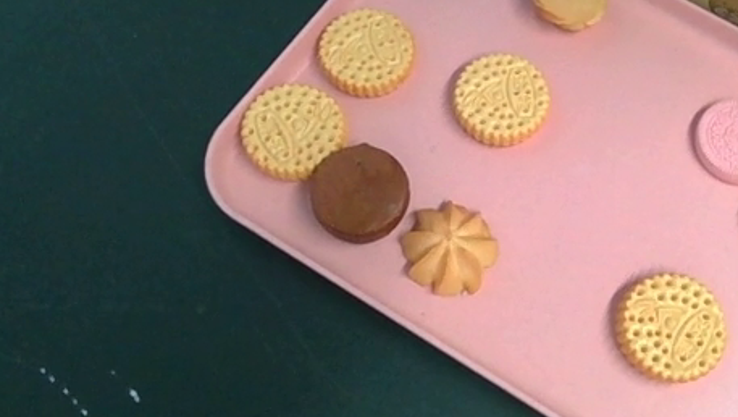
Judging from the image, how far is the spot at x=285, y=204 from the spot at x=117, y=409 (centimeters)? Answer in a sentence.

I get 11cm.

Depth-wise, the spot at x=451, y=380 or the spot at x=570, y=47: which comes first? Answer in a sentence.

That would be the spot at x=451, y=380.

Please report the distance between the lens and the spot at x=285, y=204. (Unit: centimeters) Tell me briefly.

34cm or so.

